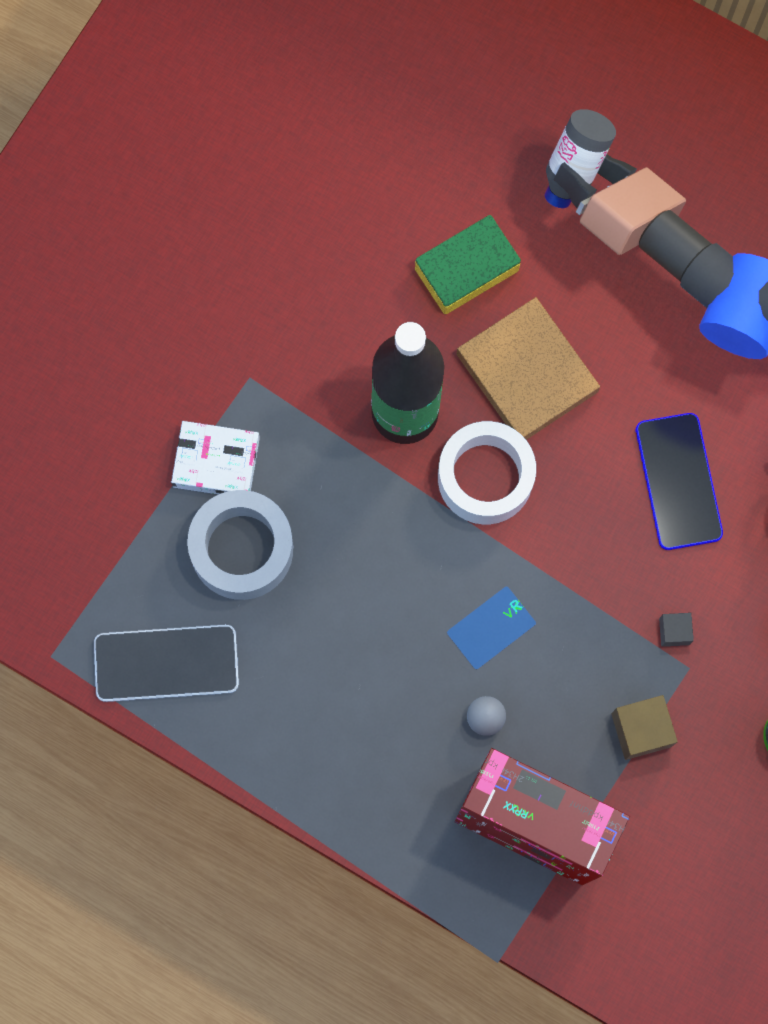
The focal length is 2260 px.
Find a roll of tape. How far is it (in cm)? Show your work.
Position in the image: (501, 441)
Edges: (487, 422), (487, 523)
Span in the image = 523 − 422 = 101 px
True span ≈ 11.2 cm
Distance from the camera = focal length × true span ÷ span in the image = 2260 × 11.2 ÷ 101 = 250.6 cm
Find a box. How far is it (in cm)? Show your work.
Position in the image: (542, 818)
Edges: (473, 785), (612, 853)
Span in the image = √((612 − 473)² + (853 − 785)²) = 155 px
True span ≈ 15.4 cm
Distance from the camera = focal length × true span ÷ span in the image = 2260 × 15.4 ÷ 155 = 224.5 cm
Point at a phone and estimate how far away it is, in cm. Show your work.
Position in the image: (679, 481)
Edges: (665, 417), (692, 545)
Span in the image = √((692 − 665)² + (545 − 417)²) = 131 px
True span ≈ 14.9 cm
Distance from the camera = focal length × true span ÷ span in the image = 2260 × 14.9 ÷ 131 = 257.1 cm
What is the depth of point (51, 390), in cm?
256.3
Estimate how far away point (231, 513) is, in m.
2.513
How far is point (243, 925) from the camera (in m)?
3.184
